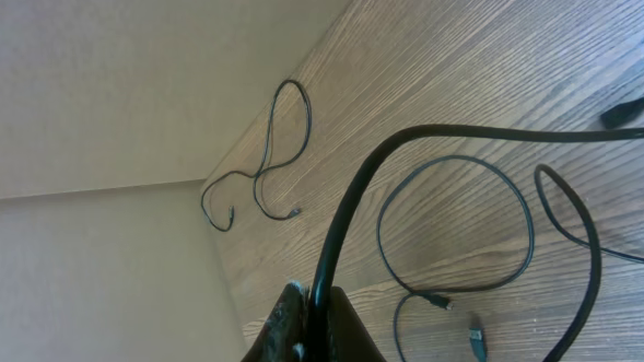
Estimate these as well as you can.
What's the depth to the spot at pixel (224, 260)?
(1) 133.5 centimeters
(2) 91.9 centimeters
2
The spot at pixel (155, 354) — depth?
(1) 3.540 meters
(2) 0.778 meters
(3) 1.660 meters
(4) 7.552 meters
2
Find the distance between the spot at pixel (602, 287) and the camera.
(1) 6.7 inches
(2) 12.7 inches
2
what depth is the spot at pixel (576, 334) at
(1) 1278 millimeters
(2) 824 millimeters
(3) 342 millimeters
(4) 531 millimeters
3
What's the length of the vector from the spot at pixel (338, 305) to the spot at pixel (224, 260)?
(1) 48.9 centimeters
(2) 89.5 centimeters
2
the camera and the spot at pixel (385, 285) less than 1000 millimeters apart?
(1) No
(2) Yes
2
